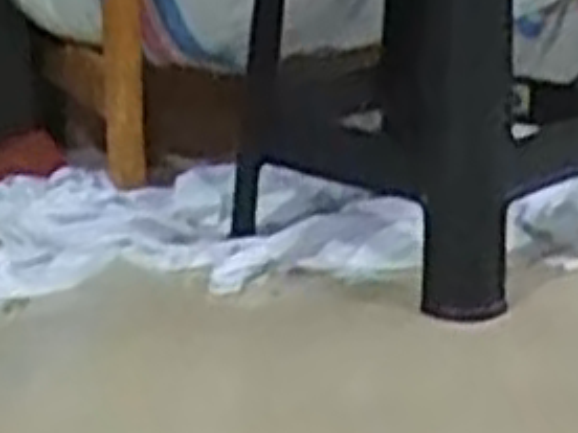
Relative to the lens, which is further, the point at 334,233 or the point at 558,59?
the point at 558,59

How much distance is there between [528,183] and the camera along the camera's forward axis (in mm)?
1448

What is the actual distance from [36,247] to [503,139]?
0.505 metres

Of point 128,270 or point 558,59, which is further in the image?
point 558,59

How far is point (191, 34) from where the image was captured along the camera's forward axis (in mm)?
1723

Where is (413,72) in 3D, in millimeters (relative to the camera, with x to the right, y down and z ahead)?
(135, -158, 1560)

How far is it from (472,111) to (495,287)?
18.2 cm

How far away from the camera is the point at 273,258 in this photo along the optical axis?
1.519m

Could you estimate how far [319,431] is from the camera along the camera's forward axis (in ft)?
4.391

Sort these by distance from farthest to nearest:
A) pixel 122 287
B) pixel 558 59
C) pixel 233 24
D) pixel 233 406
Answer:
pixel 558 59 > pixel 233 24 > pixel 122 287 > pixel 233 406

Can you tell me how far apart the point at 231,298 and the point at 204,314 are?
36 millimetres

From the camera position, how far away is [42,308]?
1438 mm

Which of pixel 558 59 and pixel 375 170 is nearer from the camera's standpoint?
pixel 375 170

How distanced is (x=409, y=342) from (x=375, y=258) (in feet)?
0.495

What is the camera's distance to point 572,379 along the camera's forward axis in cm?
146.5

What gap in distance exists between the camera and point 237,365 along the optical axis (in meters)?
1.388

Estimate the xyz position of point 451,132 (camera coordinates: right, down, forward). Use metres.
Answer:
(0.168, -0.087, 1.484)

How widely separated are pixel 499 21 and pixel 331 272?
314 millimetres

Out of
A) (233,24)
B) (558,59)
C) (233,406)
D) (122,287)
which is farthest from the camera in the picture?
(558,59)

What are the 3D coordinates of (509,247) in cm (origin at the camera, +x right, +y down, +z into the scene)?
(22.8, 3.3, 148.5)

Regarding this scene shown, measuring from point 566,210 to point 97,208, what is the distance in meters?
0.540

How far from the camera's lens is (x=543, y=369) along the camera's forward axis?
1452 millimetres

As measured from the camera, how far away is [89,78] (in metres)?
1.711
